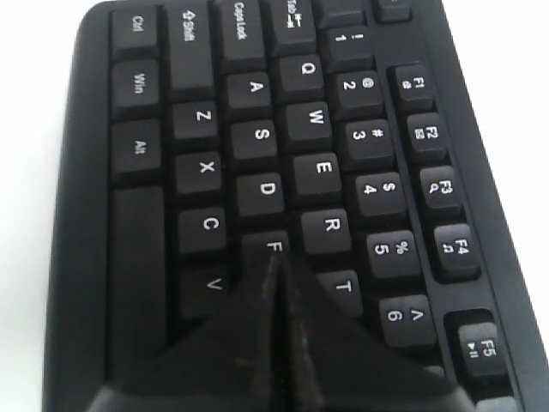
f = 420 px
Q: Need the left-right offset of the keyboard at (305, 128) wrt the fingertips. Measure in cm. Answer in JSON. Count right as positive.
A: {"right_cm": 1.0}
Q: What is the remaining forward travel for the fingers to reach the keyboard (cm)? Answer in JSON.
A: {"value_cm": 3.8}
